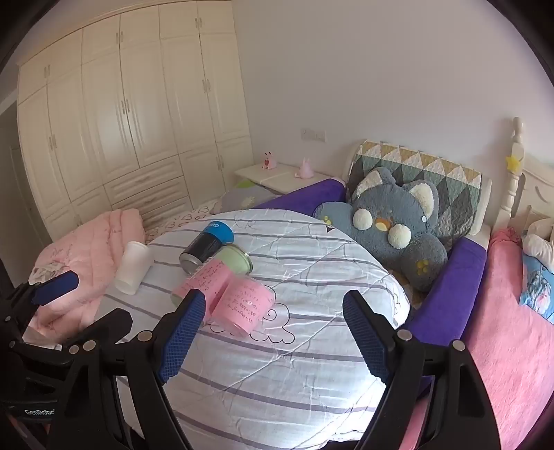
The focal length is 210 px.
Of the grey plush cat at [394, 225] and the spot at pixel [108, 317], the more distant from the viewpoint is the grey plush cat at [394, 225].
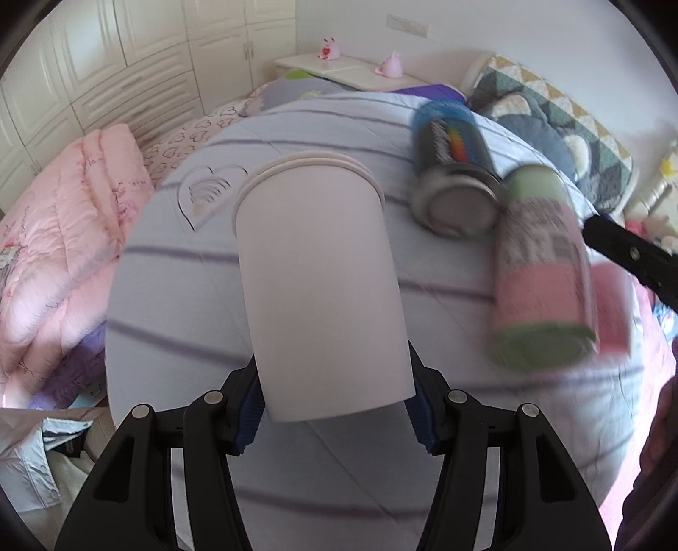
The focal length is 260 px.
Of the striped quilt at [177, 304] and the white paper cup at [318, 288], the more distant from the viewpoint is the striped quilt.
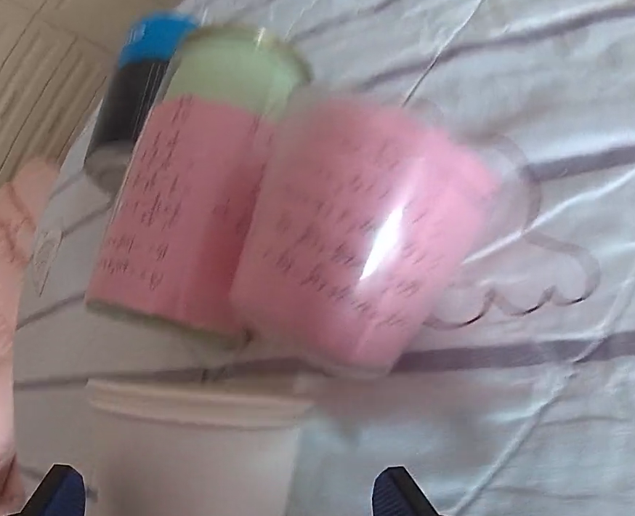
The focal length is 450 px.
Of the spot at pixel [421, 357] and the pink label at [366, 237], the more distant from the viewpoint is the spot at pixel [421, 357].
